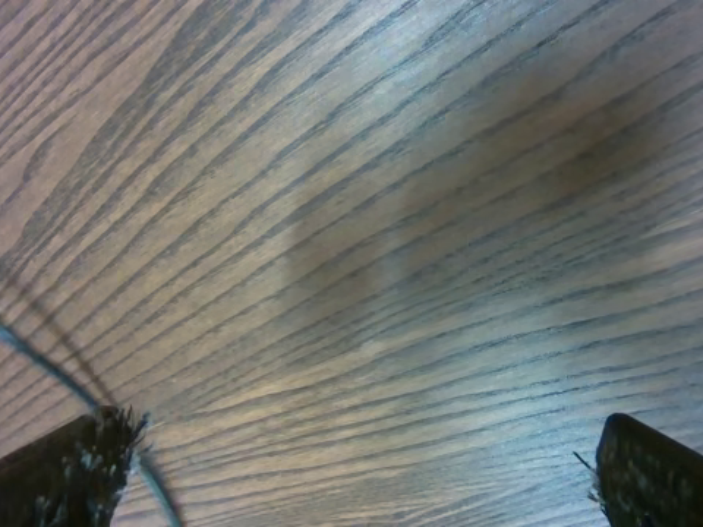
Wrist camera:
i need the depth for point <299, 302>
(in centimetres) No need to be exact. 17 centimetres.
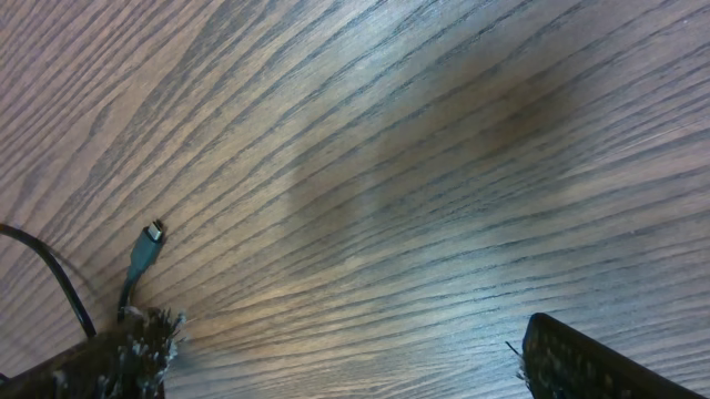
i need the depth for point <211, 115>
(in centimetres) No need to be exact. 16 centimetres.
